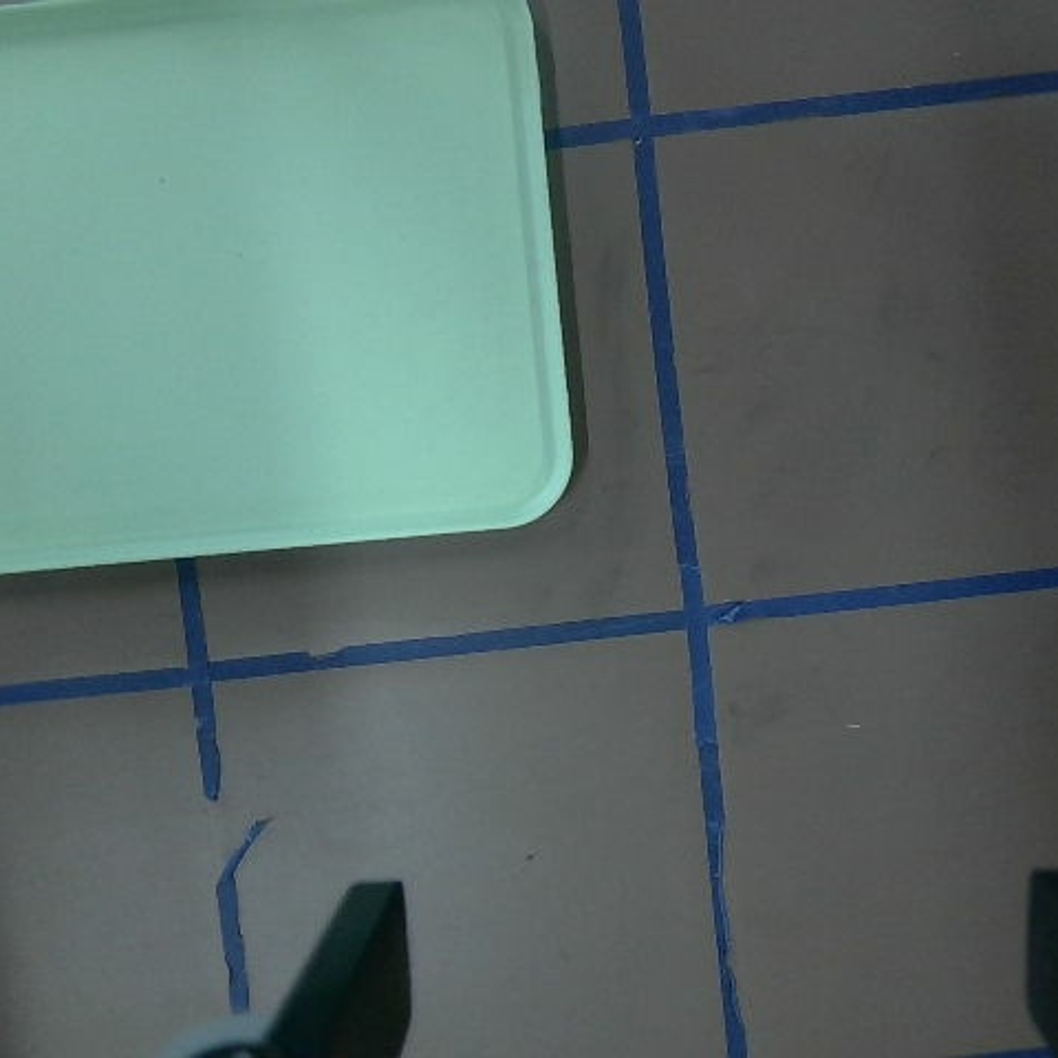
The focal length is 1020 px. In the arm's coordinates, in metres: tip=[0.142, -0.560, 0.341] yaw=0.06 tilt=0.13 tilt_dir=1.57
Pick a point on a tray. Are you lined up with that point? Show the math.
Tray: pixel (241, 276)
Spot straight below the gripper: (662, 667)
Error right in the picture ≈ -0.199 m
Error up in the picture ≈ 0.194 m
Picture right, in the arm's axes = (cos(yaw), sin(yaw)) = (cos(0.06), sin(0.06)) = (0.998, 0.060)
Picture up, in the arm's axes = (-sin(yaw), cos(yaw)) = (-0.060, 0.998)
Move = error right * picture right + error up * picture up = -0.199 * (0.998, 0.060) + 0.194 * (-0.060, 0.998) = (-0.210, 0.182) m
New position = tip + move = (0.142, -0.560) + (-0.210, 0.182) = (-0.068, -0.378) m
Length of the move = sqrt((-0.210)^2 + 0.182^2) = 0.278 m
Lined up (within 0.02 m)? 0.278 >= 0.02, so no
